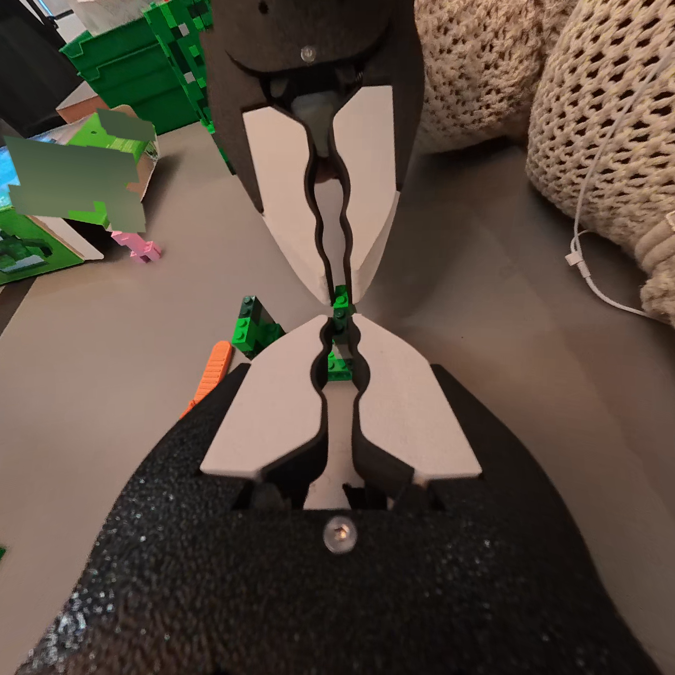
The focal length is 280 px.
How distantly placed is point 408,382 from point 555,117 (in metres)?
0.188

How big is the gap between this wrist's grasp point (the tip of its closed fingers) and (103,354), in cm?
23.9

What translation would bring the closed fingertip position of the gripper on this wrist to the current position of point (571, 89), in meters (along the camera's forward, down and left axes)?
(0.003, -0.120, -0.121)

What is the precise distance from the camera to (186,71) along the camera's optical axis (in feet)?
1.008

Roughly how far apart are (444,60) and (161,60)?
45.6cm

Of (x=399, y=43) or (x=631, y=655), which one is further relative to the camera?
(x=399, y=43)

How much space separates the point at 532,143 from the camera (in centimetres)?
19.3

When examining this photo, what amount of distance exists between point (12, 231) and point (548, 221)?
0.508 metres

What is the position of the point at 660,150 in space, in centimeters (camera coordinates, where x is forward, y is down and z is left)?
(11.8, -7.8, -13.4)

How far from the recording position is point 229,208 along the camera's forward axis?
1.083ft

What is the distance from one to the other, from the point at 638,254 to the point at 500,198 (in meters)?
0.127

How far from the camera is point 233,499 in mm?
58

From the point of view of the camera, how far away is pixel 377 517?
2.04 inches

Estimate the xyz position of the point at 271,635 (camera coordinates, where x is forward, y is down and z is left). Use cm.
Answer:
(3.9, 4.1, 0.9)

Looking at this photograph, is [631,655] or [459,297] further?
[459,297]

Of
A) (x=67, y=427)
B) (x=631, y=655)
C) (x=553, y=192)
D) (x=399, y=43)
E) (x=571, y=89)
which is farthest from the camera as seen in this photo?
(x=67, y=427)

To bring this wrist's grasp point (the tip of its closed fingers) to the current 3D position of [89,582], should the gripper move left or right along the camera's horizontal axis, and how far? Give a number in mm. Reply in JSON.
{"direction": "left", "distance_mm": 42}

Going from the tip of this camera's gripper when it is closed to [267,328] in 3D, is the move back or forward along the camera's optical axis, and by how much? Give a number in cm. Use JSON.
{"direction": "forward", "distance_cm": 2.8}

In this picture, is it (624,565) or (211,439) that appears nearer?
(211,439)

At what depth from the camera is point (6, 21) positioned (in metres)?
1.008

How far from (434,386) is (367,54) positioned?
13.4cm

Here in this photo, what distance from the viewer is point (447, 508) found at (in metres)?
0.057

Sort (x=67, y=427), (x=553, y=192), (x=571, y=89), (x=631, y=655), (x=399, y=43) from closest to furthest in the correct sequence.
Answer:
(x=631, y=655) < (x=399, y=43) < (x=571, y=89) < (x=553, y=192) < (x=67, y=427)

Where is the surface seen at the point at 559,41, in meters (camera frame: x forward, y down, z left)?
(0.152, -0.158, -0.119)

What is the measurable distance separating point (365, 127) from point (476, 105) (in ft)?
0.603

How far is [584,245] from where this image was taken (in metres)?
0.199

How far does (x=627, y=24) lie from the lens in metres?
0.124
